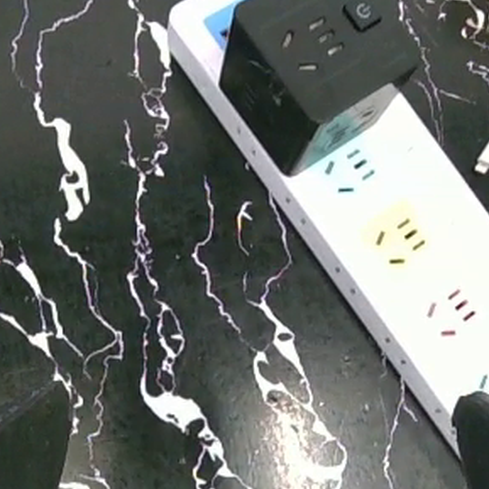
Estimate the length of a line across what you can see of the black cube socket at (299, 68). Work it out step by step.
Real span ≈ 8.2 cm
Endpoints: (237, 109), (395, 5)
Apparent span = √((395 − 237)² + (109 − 5)²) = 189 px
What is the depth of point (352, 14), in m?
0.262
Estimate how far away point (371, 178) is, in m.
0.319
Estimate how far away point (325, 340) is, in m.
0.333
